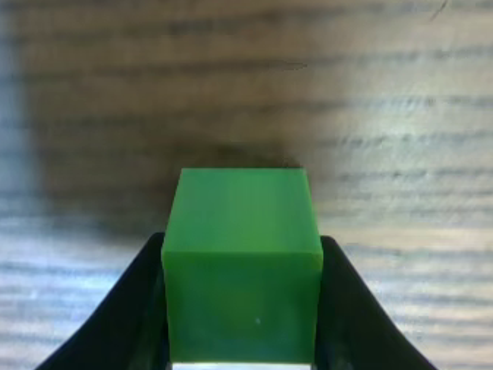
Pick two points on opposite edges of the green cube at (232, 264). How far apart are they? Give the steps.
Real span ≈ 2.4 cm
Edge pixels: (162, 264), (320, 266)
Apparent span = √((320 − 162)² + (266 − 264)²) = 158 px
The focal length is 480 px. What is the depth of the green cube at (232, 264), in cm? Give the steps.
Distance from the camera = focal length × real span ÷ apparent span = 480 × 2.4 ÷ 158 = 7.3 cm
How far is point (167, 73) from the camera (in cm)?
9.5
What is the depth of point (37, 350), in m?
0.123
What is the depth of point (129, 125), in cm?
9.9
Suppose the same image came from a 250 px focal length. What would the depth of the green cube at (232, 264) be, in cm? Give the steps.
Distance from the camera = focal length × real span ÷ apparent span = 250 × 2.4 ÷ 158 = 3.8 cm
